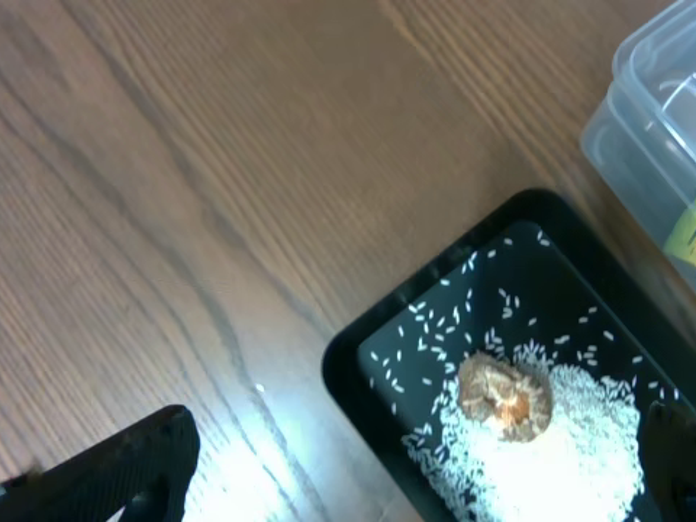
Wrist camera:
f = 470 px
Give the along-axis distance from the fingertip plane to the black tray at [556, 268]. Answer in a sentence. Moving straight along its axis, the tool tip reaches the level of the black tray at [556, 268] after 0.223 m.
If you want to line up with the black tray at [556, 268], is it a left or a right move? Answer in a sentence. The black tray at [556, 268] is positioned to the gripper's right.
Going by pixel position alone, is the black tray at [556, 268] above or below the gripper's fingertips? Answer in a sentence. The black tray at [556, 268] appears above the gripper's fingertips in the picture.
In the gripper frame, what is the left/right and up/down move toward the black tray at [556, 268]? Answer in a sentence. The gripper should go 0.096 m to the right and 0.078 m down.
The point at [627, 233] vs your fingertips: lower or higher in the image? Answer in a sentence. The point at [627, 233] is higher in the image.
